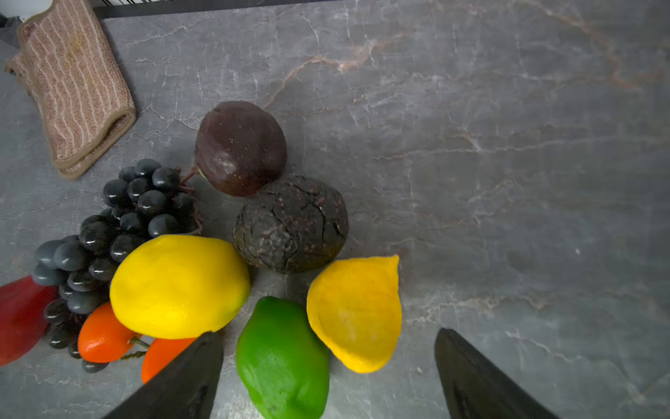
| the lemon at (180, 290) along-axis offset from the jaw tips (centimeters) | 4 |
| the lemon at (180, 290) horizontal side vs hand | left |
